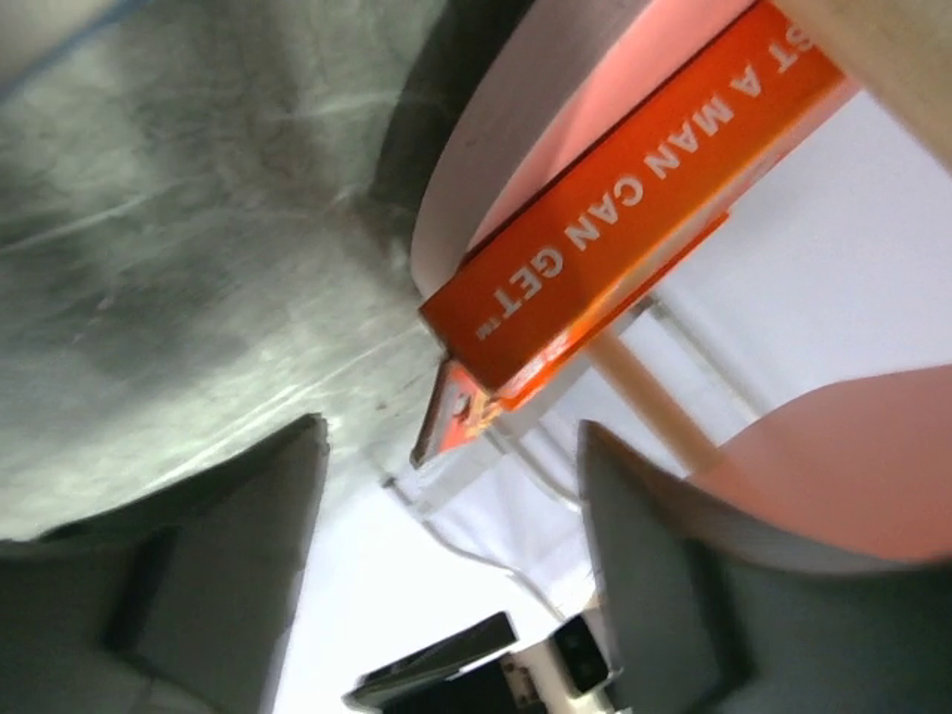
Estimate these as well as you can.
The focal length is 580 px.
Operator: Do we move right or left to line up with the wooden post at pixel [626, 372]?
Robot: Right
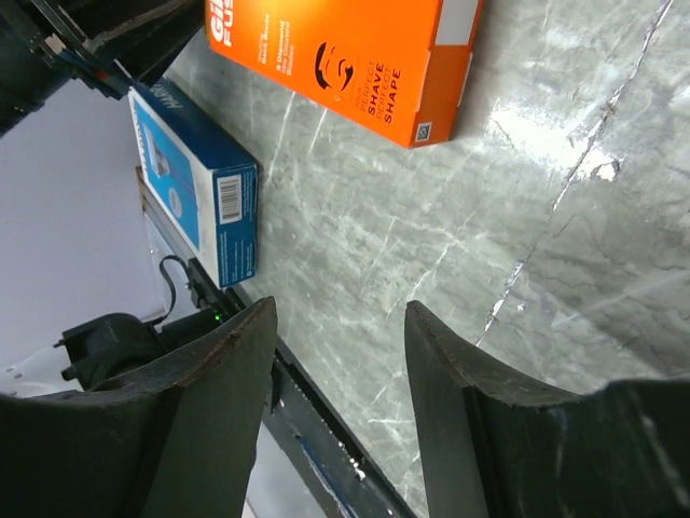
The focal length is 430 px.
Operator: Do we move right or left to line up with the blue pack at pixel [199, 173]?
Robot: Left
